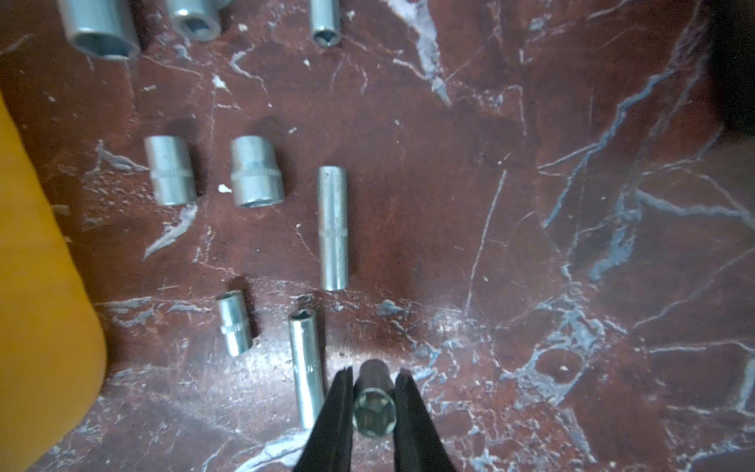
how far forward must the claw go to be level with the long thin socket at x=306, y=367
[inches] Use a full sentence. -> The remaining forward travel before the fingers are even with the long thin socket at x=306, y=367 is 0.6in.
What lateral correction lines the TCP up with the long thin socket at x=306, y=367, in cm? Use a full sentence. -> Laterally, the long thin socket at x=306, y=367 lies away from the gripper tips by 2.9cm to the left.
